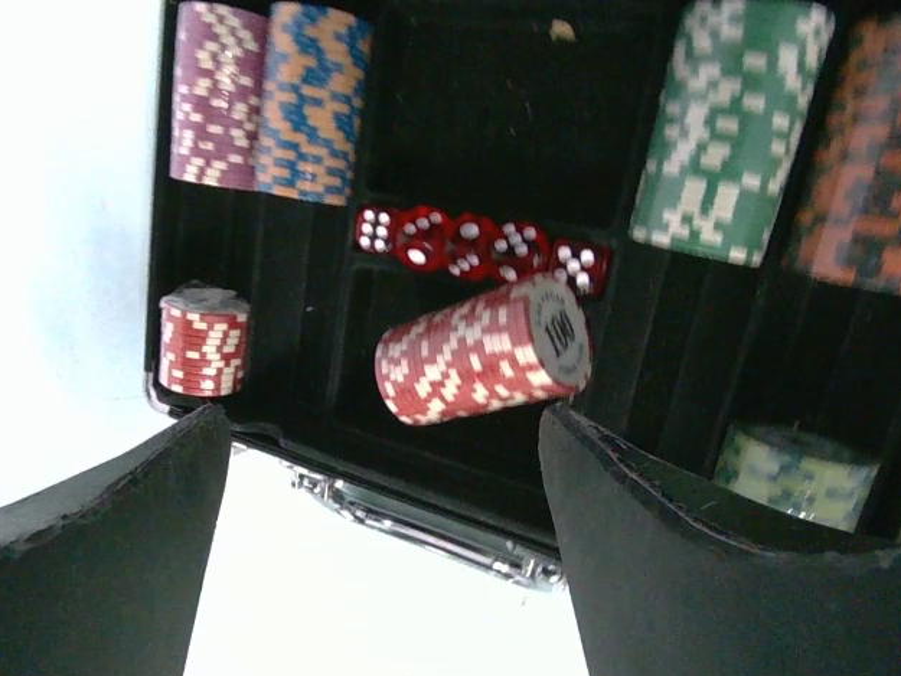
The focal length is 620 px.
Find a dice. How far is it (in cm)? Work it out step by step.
Location: (580, 258)
Edges: (550, 262), (607, 273)
Apparent size = √((607 - 550)² + (273 - 262)²) = 58 px
Actual size ≈ 1.9 cm
Depth = focal length · actual size / apparent size = 620 · 1.9 / 58 = 20.3 cm
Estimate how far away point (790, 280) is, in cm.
19.3
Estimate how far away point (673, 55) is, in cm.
18.1
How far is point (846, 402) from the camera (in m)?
0.194
